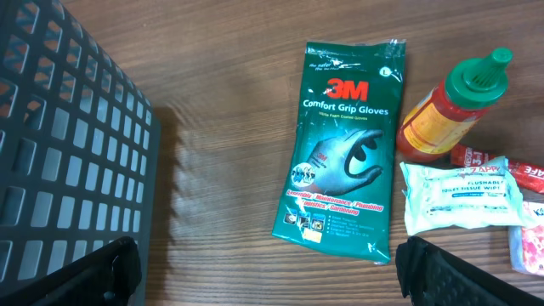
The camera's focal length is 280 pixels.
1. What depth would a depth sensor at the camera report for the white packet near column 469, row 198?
About 29.6 cm
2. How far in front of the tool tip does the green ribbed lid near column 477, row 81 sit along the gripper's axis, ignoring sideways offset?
About 14.3 cm
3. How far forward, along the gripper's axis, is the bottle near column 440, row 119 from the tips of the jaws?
About 17.0 cm
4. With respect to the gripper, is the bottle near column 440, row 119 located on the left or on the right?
Right
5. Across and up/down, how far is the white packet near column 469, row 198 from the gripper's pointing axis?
Right by 21.3 cm, down by 10.2 cm
